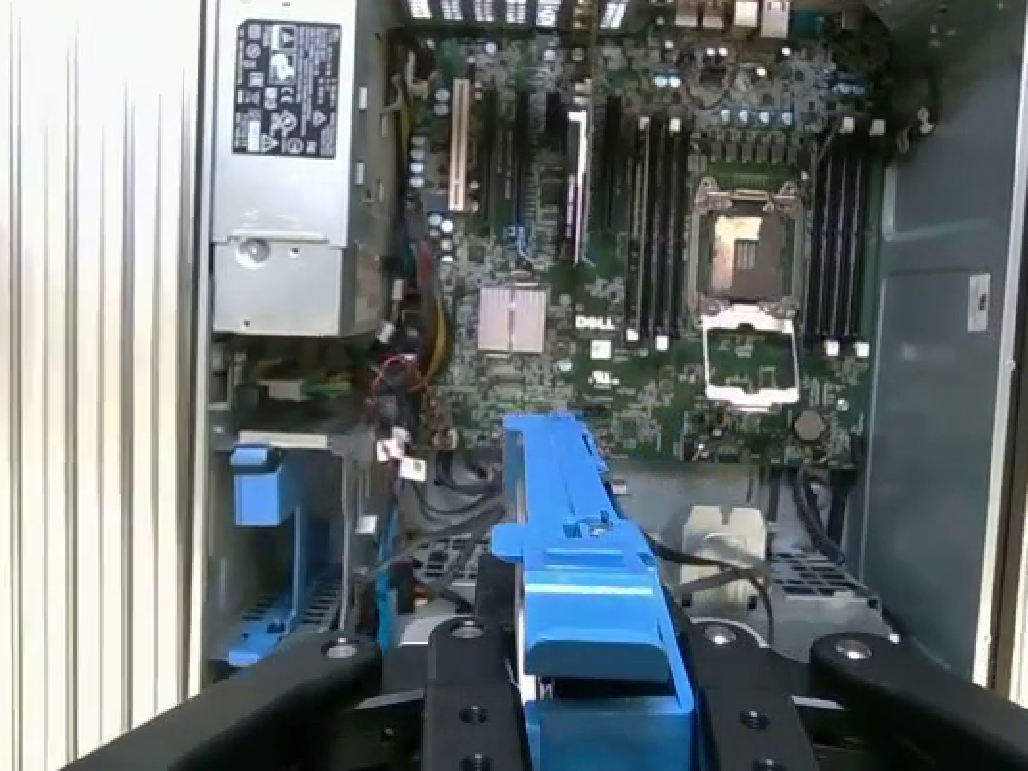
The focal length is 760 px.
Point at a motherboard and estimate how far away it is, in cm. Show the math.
Pixel: (652, 204)
Endpoints: (633, 459), (649, 32)
Span in pixels = √((649 − 633)² + (459 − 32)²) = 427 px
Actual span ≈ 29.0 cm
Depth = focal length × actual span ÷ span in pixels = 760 × 29.0 ÷ 427 = 51.6 cm
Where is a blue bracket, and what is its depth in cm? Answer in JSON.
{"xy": [596, 620], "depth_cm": 10.6}
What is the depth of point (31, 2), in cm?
52.9
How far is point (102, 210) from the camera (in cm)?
54.2
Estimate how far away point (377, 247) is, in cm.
45.7
